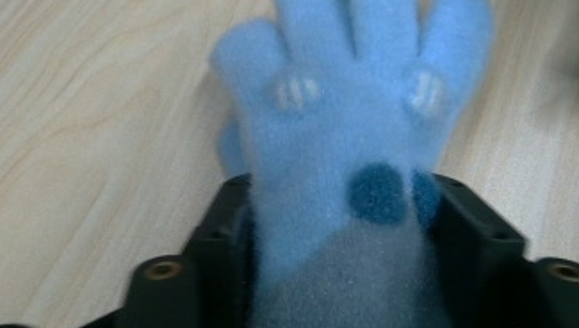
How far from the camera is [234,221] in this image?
2.95 inches

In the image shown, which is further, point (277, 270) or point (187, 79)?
point (187, 79)

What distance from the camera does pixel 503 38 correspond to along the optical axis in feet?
0.431

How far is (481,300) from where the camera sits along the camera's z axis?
6.7 cm

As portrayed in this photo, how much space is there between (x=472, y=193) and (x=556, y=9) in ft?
0.317

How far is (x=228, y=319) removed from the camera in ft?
0.228

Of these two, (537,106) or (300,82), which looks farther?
(537,106)

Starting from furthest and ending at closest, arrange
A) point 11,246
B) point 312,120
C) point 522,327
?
point 11,246, point 312,120, point 522,327

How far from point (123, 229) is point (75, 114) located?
1.68 inches

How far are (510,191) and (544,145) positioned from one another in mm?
20

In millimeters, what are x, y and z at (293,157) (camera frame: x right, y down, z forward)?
(1, -1, 86)

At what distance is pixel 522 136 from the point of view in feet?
0.388

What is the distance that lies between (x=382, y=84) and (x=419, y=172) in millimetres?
22

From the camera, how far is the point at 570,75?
0.125 metres

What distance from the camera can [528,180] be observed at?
0.371 feet

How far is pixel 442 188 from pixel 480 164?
0.038 m

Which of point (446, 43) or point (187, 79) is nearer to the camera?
point (446, 43)

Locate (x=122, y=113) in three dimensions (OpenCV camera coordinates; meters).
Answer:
(-0.054, -0.016, 0.127)

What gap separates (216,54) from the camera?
0.104m

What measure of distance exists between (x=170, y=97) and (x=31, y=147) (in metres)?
0.045

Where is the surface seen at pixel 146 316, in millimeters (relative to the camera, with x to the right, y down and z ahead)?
(-20, 22, 56)

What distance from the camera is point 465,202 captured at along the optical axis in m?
0.079

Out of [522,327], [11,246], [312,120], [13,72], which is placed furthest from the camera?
[13,72]
